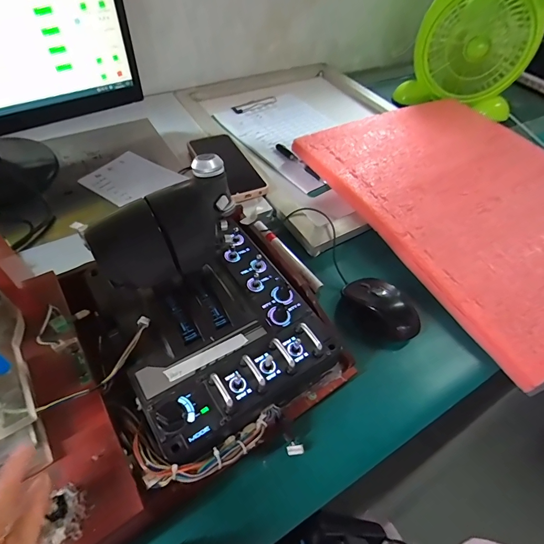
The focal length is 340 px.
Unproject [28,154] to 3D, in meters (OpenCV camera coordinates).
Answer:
(-0.389, -0.188, 0.544)

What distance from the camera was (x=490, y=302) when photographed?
1.410 ft

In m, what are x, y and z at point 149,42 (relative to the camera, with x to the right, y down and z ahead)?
(-0.235, -0.443, 0.657)

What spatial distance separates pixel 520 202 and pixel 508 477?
1271 mm

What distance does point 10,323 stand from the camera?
0.268 m

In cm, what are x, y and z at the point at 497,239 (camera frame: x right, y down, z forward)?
(32.8, -4.7, 49.6)

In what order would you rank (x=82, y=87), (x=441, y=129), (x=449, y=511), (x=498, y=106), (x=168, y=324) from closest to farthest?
(x=168, y=324)
(x=82, y=87)
(x=441, y=129)
(x=498, y=106)
(x=449, y=511)

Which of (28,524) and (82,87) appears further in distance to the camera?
(82,87)

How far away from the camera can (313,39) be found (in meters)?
0.854

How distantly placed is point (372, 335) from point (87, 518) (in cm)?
31.9

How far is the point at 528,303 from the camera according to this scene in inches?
17.24

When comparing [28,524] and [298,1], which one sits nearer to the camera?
[28,524]

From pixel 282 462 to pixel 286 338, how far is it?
11.8 centimetres

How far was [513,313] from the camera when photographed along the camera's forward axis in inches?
16.72

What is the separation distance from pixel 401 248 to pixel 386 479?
1.426m

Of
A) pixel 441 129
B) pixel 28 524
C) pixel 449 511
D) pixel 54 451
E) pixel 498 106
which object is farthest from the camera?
pixel 449 511

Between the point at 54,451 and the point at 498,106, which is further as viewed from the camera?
the point at 498,106

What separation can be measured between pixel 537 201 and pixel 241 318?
0.530m

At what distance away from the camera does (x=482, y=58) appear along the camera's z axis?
695mm

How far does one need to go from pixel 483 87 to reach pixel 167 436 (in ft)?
3.194

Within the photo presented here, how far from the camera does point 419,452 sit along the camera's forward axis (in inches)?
56.82

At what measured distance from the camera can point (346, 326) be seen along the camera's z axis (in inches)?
16.79

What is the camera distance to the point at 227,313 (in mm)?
341
